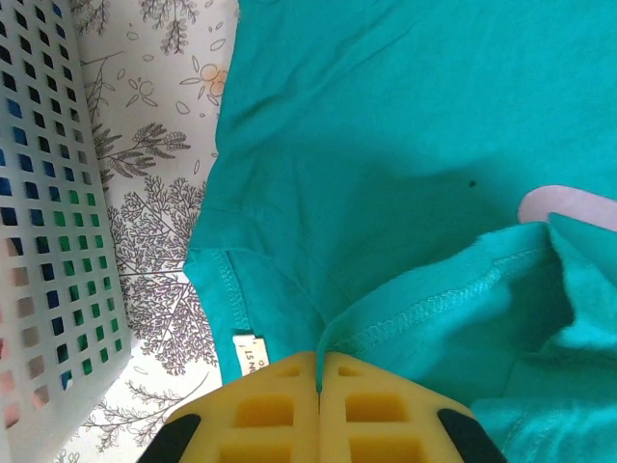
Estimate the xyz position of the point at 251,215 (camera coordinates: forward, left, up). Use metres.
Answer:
(0.183, 0.030, 0.008)

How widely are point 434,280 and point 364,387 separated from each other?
7.4 cm

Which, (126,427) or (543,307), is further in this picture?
(126,427)

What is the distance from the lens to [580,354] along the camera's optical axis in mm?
141

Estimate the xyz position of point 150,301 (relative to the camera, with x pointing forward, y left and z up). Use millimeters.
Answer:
(206, 89, -38)

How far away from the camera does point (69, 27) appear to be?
196mm

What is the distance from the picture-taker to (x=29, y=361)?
0.414ft

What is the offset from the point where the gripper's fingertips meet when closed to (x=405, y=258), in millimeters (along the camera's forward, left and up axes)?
(77, -41, 23)

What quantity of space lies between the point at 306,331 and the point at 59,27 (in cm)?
19.5

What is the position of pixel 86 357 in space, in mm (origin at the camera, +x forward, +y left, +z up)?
(159, 96, -53)

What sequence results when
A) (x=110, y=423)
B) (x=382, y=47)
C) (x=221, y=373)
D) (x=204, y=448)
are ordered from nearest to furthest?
1. (x=204, y=448)
2. (x=382, y=47)
3. (x=221, y=373)
4. (x=110, y=423)

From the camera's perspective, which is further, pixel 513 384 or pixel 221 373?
pixel 221 373

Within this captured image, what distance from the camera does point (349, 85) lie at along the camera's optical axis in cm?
17.6

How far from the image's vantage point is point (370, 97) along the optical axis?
6.87 inches

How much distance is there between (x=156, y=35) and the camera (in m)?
0.20

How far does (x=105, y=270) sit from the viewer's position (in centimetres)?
18.6

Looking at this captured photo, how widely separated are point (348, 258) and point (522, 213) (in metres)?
0.08

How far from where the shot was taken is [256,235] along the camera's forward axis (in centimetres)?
18.4

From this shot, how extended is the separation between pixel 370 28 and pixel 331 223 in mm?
92

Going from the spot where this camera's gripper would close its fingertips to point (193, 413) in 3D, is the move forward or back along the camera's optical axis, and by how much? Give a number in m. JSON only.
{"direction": "back", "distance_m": 0.030}

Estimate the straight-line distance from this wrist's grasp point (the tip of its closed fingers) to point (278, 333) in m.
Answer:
0.10

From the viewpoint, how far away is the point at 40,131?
0.511 feet

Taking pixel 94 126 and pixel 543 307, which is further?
pixel 94 126

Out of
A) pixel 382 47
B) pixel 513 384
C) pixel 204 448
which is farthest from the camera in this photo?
pixel 382 47

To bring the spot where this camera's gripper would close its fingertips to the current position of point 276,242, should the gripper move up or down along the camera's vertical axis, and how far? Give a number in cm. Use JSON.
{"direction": "up", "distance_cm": 2.9}

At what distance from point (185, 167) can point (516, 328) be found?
0.17 metres

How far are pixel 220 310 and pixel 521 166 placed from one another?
0.517 ft
